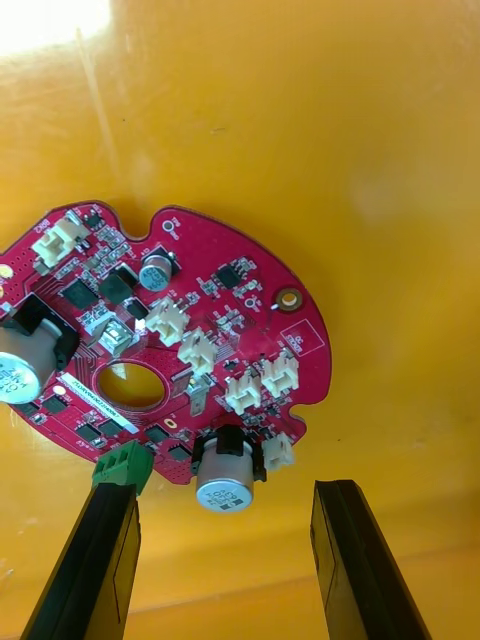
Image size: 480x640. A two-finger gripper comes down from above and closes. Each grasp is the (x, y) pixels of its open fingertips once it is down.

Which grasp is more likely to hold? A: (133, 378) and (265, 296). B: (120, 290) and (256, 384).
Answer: A

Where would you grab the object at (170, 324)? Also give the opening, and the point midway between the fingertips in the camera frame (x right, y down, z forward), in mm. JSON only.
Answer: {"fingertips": [[142, 358], [232, 303]], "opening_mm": 28, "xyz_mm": [-11, 5, 94]}

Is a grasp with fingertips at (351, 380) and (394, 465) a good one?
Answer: No

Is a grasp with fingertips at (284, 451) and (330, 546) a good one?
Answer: No

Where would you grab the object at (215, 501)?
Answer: [[186, 412], [276, 490]]

